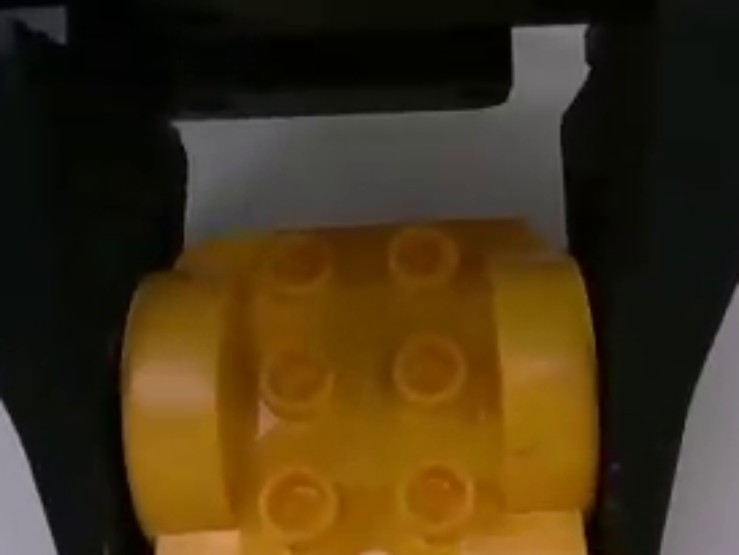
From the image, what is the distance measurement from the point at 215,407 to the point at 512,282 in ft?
0.113

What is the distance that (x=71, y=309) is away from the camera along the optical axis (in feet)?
0.373

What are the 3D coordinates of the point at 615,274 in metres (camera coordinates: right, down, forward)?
(0.025, 0.000, 0.105)

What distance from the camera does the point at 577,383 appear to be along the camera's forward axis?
109 millimetres

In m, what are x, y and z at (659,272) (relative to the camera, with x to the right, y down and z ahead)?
(0.028, 0.000, 0.103)

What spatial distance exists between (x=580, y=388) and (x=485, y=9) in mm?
39

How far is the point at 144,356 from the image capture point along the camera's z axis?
117 millimetres

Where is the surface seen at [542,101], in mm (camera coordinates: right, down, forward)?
(31, -31, 190)

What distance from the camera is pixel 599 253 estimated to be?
11.5 cm

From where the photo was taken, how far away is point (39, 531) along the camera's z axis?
0.503ft

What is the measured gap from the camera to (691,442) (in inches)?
5.93

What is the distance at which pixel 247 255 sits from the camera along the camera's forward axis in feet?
0.416

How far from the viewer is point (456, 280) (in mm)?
120

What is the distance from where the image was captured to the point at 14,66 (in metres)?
0.102
